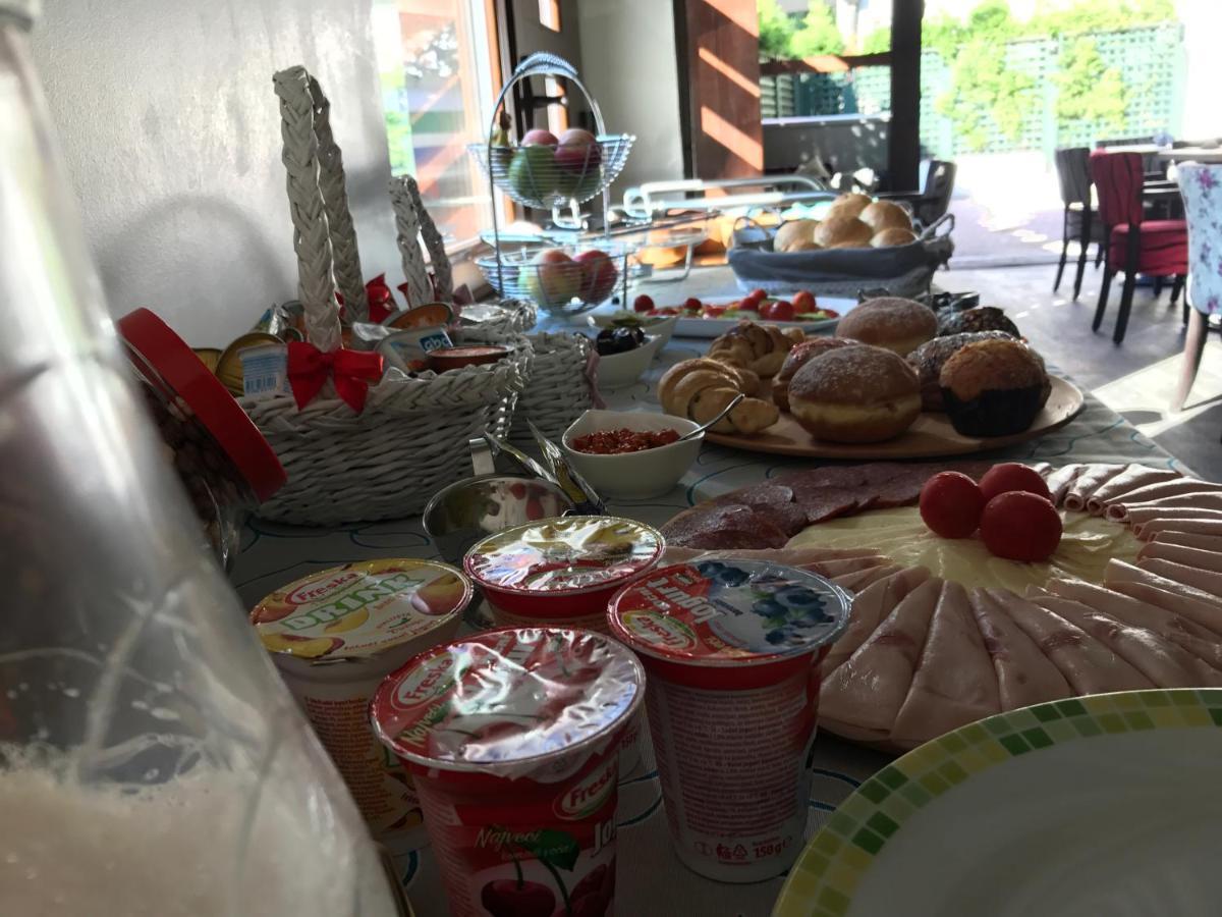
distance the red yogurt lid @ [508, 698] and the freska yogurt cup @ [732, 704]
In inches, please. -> 2.6
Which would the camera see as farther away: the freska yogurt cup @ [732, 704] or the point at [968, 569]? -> point at [968, 569]
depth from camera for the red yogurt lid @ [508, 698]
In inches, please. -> 14.4
